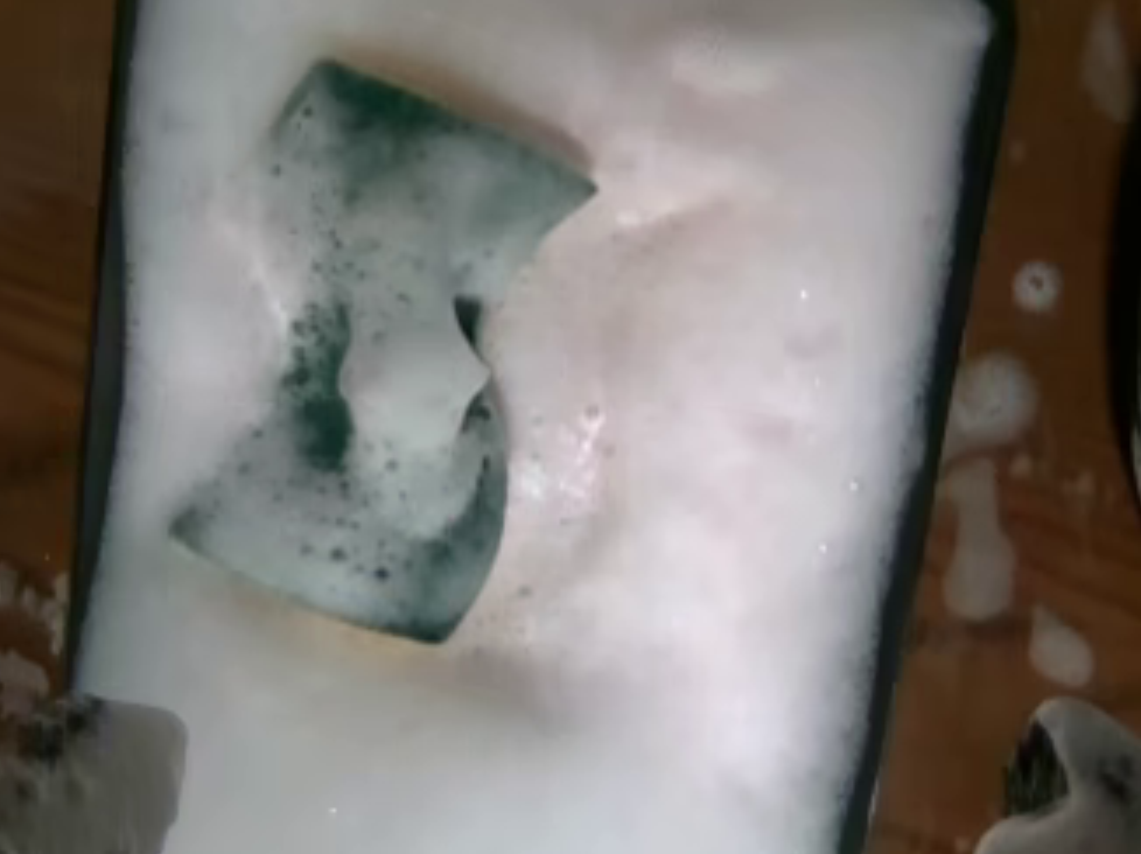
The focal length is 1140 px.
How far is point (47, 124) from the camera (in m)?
0.261
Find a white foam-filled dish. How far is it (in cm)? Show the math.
Position in the image: (533, 803)
Edges: (118, 375), (918, 515)
Size in pixels = √((918 - 118)² + (515 - 375)²) = 812 px
Real size ≈ 18.2 cm
Depth = focal length · real size / size in pixels = 1140 · 18.2 / 812 = 25.6 cm
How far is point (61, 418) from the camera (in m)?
0.270
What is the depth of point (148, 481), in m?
0.244
